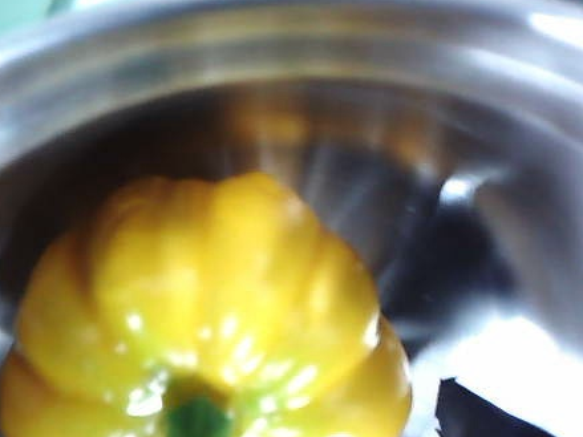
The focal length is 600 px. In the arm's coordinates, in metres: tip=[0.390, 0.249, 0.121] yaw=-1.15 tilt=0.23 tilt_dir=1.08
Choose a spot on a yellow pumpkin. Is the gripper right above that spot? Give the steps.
Yellow pumpkin: pixel (203, 326)
Where the gripper would land: (218, 401)
Gap right in the image ≈ 0.000 m
Gap up in the image ≈ 0.025 m
Image right, in the arm's axes = (cos(yaw), sin(yaw)) = (cos(-1.15), sin(-1.15)) = (0.408, -0.913)
Image up, in the arm's axes = (-sin(yaw), cos(yaw)) = (0.913, 0.408)
Move = gap right * image right + gap up * image up = 0.000 * (0.408, -0.913) + 0.025 * (0.913, 0.408) = (0.023, 0.010) m
Goal = tip + move = (0.390, 0.249) + (0.023, 0.010) = (0.413, 0.259) m
Distance to move = sqrt(0.023^2 + 0.010^2) = 0.025 m
Lined up (within 0.02 m)? 0.025 >= 0.02, so no
